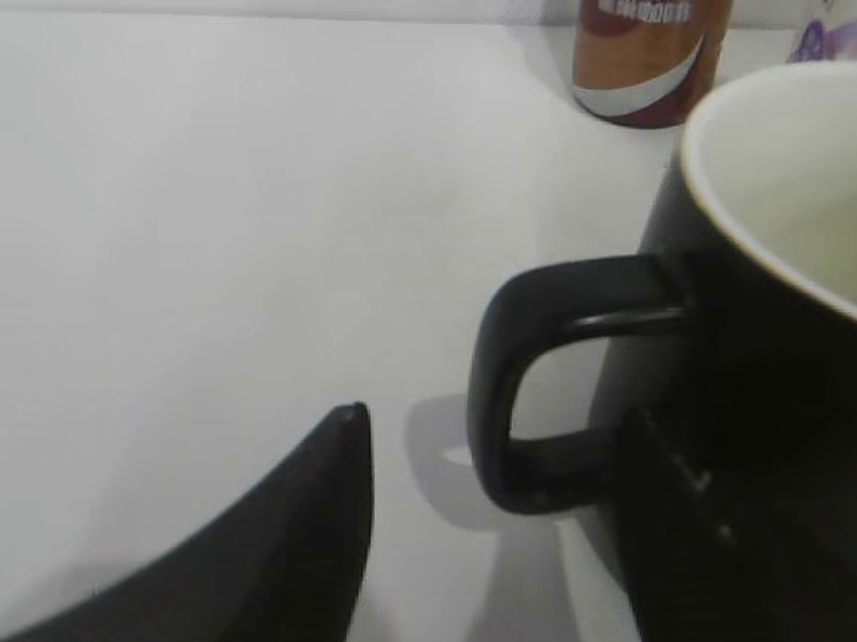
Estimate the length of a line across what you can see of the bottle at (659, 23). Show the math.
Real span ≈ 5.3 cm
Edge pixels: (581, 14), (724, 32)
Apparent span = sqrt((724 - 581)^2 + (32 - 14)^2) = 144 px
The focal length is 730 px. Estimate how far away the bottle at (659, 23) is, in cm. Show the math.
Distance = focal length * real span / apparent span = 730 * 5.3 / 144 = 26.9 cm
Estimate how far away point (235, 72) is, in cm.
31.7
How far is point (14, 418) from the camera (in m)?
0.174
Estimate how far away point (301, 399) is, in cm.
18.2
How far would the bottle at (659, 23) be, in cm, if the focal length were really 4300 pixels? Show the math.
Distance = focal length * real span / apparent span = 4300 * 5.3 / 144 = 158.3 cm
